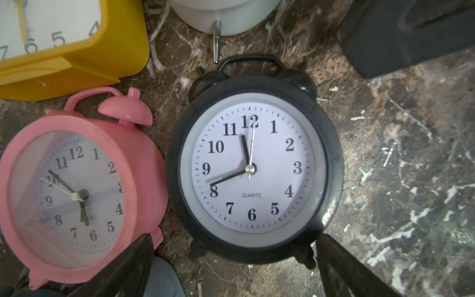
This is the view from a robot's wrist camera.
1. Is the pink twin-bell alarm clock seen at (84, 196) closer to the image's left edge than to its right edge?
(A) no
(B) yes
B
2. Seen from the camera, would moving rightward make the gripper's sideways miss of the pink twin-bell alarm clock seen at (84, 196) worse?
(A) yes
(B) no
A
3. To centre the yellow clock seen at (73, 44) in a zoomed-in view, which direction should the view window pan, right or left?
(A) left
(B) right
A
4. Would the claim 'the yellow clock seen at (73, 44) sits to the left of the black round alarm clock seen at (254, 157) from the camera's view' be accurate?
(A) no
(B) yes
B
